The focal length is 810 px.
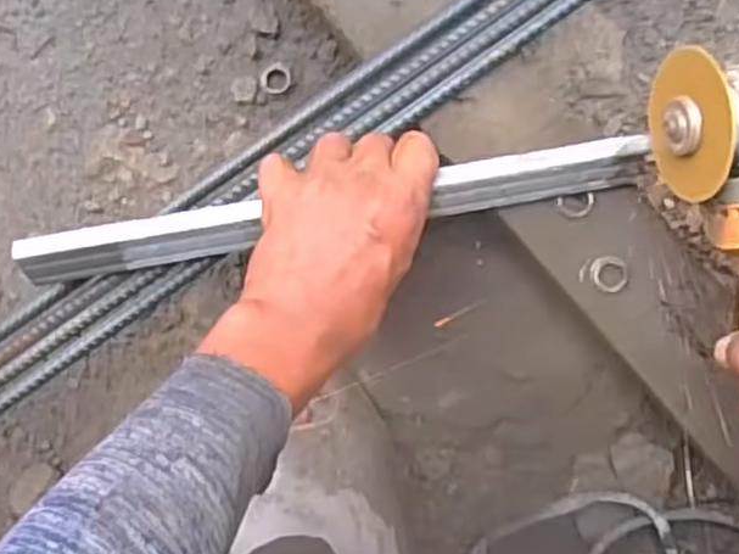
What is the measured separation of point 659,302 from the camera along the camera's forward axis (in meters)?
0.509

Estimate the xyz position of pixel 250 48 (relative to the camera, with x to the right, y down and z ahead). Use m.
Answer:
(-0.081, -0.156, 0.540)

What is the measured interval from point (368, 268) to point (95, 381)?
26.5cm

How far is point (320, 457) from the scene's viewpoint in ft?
1.687

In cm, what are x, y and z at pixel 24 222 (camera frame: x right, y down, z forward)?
(-24.7, -3.9, 55.5)

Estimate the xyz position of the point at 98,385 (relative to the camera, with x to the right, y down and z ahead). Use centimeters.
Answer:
(-19.6, 7.9, 56.9)

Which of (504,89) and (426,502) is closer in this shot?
(504,89)

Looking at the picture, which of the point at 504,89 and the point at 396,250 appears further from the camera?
the point at 504,89

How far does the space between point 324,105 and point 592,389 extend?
0.256 metres

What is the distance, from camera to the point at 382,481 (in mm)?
537

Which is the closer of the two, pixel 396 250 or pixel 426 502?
pixel 396 250

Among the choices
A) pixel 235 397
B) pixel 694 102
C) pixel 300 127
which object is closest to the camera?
pixel 235 397

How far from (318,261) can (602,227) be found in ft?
0.612

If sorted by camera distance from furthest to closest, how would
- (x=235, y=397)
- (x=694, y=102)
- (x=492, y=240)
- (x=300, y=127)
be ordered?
1. (x=492, y=240)
2. (x=300, y=127)
3. (x=694, y=102)
4. (x=235, y=397)

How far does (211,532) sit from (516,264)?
0.298 m

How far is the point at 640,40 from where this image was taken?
54.7 cm

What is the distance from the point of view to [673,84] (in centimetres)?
42.4

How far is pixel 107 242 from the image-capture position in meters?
0.444

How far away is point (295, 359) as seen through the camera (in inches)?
14.73

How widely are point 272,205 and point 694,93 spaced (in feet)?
0.704

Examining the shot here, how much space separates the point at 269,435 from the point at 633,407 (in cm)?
30.3

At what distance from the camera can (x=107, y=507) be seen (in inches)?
11.40

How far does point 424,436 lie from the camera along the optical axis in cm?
56.1
